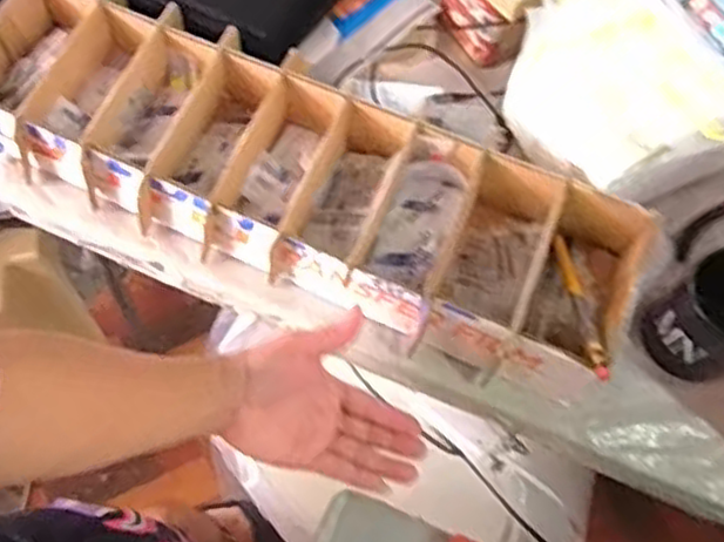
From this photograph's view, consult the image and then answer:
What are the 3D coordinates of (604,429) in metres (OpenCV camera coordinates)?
(0.194, 0.131, 0.690)

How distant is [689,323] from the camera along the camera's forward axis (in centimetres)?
67.1

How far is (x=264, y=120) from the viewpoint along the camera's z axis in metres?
0.71

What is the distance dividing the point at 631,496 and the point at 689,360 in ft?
2.37

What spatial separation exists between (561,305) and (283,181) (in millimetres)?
269

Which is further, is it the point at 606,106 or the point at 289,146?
the point at 289,146

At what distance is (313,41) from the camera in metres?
0.82

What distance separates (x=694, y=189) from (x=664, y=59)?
0.14 meters

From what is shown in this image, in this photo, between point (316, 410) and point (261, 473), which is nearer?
point (316, 410)

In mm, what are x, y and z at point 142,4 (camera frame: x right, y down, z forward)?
(-215, -260, 759)

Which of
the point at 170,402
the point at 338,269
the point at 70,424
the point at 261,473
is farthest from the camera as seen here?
the point at 261,473

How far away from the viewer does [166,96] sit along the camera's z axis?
76.9 cm

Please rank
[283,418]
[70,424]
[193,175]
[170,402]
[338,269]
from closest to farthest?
1. [70,424]
2. [170,402]
3. [283,418]
4. [338,269]
5. [193,175]

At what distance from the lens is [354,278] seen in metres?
0.66

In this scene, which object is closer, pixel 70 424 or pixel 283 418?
pixel 70 424

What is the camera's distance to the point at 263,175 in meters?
0.74

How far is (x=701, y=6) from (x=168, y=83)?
47.6 cm

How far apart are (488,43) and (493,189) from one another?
16.9 centimetres

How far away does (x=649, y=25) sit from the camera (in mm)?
714

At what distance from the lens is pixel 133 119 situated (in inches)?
29.18

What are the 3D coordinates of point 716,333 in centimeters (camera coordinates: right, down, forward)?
(26.6, 4.8, 65.9)

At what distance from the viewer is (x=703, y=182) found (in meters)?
0.79

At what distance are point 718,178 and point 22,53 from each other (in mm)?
674
